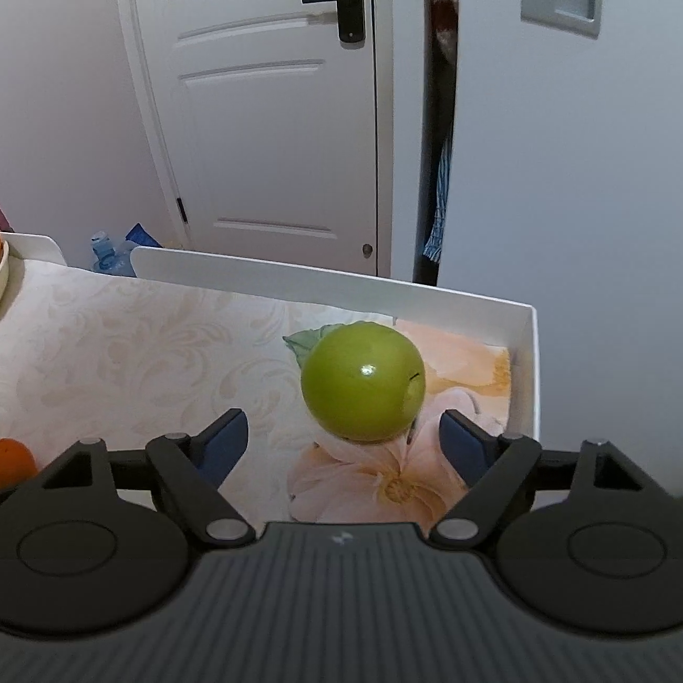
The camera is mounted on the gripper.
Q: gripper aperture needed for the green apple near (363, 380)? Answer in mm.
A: roughly 53 mm
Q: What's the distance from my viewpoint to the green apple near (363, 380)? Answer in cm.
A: roughly 15.2 cm
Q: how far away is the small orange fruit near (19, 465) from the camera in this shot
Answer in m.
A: roughly 0.143 m
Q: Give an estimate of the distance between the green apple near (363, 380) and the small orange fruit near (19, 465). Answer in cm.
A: roughly 18.4 cm
